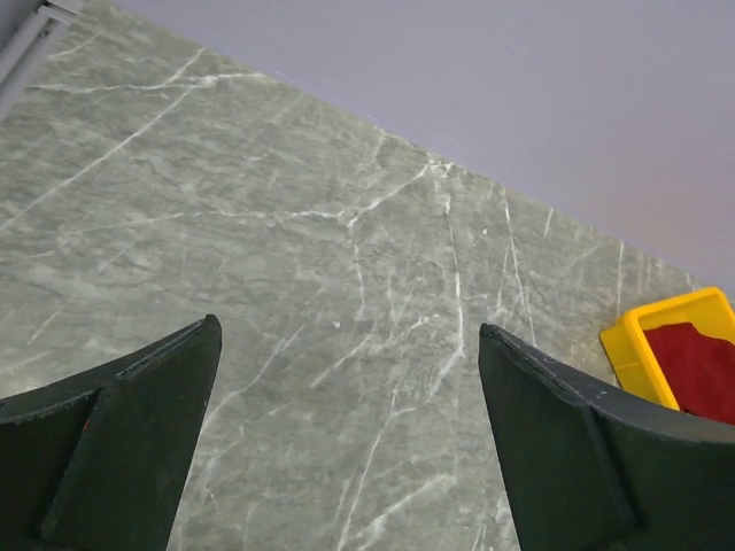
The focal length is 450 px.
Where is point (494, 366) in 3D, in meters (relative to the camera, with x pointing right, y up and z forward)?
(0.037, -0.026, 0.131)

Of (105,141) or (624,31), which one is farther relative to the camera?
(624,31)

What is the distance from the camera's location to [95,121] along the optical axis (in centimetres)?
40.9

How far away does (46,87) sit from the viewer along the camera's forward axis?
40.1 cm

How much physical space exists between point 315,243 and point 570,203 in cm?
41.1

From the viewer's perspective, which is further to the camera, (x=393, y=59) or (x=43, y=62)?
(x=393, y=59)

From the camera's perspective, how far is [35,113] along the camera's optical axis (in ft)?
1.27

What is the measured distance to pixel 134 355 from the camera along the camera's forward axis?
0.11 m

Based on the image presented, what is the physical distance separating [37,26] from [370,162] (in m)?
0.36

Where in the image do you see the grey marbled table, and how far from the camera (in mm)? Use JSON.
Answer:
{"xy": [346, 230], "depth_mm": 486}

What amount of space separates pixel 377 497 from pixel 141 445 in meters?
0.34

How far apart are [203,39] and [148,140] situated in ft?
0.51

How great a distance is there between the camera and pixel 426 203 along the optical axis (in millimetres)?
552

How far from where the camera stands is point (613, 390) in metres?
0.09

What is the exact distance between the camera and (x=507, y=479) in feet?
0.39

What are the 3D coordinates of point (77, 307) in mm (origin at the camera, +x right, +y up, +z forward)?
(-224, -22, 346)

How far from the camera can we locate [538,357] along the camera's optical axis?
11.0 cm

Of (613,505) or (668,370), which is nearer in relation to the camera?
(613,505)
